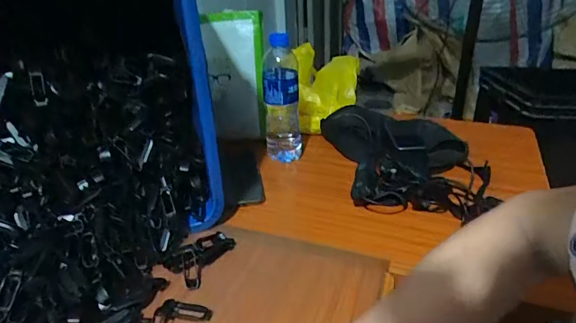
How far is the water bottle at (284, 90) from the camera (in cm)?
73.0
